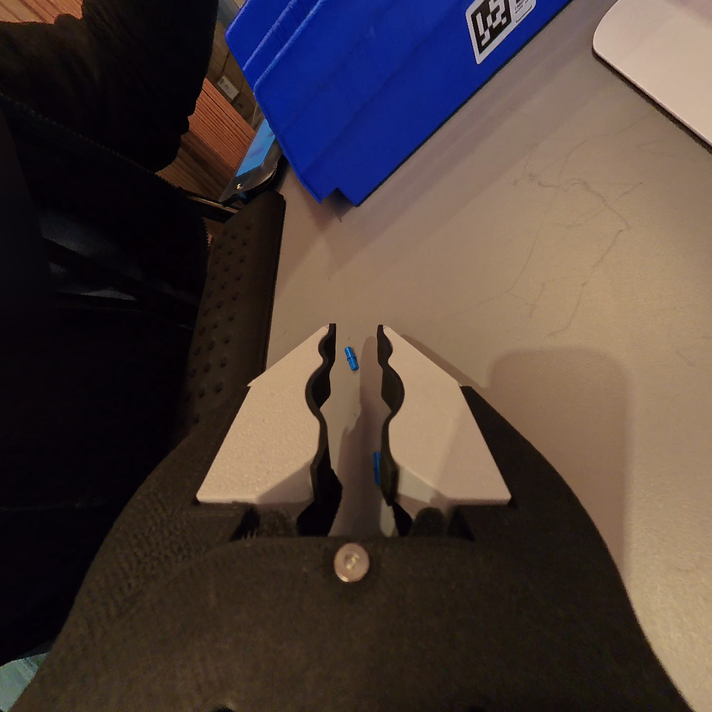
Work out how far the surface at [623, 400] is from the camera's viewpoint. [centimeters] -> It's 11.2 cm away.
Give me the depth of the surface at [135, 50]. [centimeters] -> It's about 32.0 cm away.
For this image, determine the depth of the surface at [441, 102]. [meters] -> 0.207 m or so.
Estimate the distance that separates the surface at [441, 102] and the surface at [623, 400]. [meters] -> 0.219 m
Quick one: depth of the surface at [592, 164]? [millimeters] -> Roughly 147 mm from the viewpoint.
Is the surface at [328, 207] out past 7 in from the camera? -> yes
